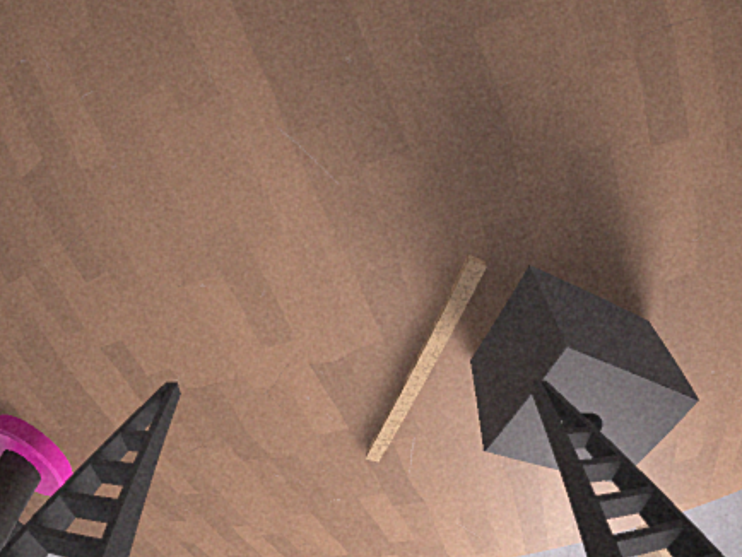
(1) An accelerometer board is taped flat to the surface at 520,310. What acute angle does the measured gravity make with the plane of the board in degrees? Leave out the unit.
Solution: 0
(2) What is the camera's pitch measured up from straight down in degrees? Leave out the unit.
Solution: 29
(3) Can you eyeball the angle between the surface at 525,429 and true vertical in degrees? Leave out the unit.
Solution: 90
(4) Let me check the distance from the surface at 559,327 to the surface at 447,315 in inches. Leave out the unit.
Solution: 2.5
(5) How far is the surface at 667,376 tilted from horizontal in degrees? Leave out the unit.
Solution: 89
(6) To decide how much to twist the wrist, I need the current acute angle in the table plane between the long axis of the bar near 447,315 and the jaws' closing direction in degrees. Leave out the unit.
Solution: 72
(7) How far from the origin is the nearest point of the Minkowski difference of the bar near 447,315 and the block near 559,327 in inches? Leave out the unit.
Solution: 0.7
